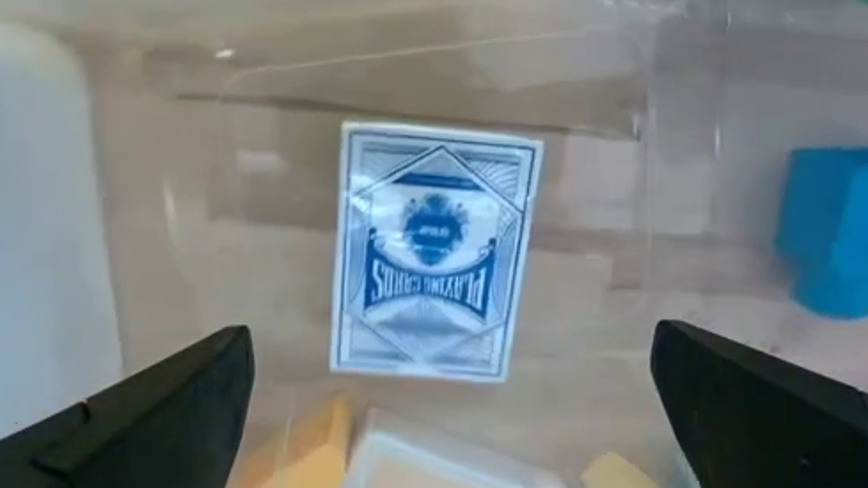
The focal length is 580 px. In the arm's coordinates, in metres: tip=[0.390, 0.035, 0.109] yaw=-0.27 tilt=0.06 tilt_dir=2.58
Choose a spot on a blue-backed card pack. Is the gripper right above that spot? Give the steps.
Blue-backed card pack: pixel (437, 247)
Spot straight below the gripper: (460, 220)
Gap right in the picture: about -0.008 m
Gap up in the picture: about -0.010 m
Picture right, in the arm's axes = (cos(yaw), sin(yaw)) = (cos(-0.27), sin(-0.27)) = (0.964, -0.267)
Picture up, in the arm's axes = (-sin(yaw), cos(yaw)) = (0.267, 0.964)
Move = gap right * picture right + gap up * picture up = -0.008 * (0.964, -0.267) + (-0.010) * (0.267, 0.964) = (-0.010, -0.008) m
Target = tip + move = (0.390, 0.035) + (-0.010, -0.008) = (0.380, 0.027) m
Length of the move = sqrt((-0.010)^2 + (-0.008)^2) = 0.013 m
Lined up (within 0.02 m)? 0.013 < 0.02, so yes
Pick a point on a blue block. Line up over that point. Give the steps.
Blue block: pixel (851, 226)
Spot straight below the gripper: (460, 220)
Gap right in the picture: about 0.127 m
Gap up in the picture: about 0.001 m
Picture right, in the arm's axes = (cos(yaw), sin(yaw)) = (cos(-0.27), sin(-0.27)) = (0.964, -0.267)
Picture up, in the arm's axes = (-sin(yaw), cos(yaw)) = (0.267, 0.964)
Move = gap right * picture right + gap up * picture up = 0.127 * (0.964, -0.267) + 0.001 * (0.267, 0.964) = (0.123, -0.033) m
Target = tip + move = (0.390, 0.035) + (0.123, -0.033) = (0.513, 0.002) m
Length of the move = sqrt(0.123^2 + (-0.033)^2) = 0.127 m
Lined up to begin with (within 0.02 m)? 0.127 >= 0.02, so no
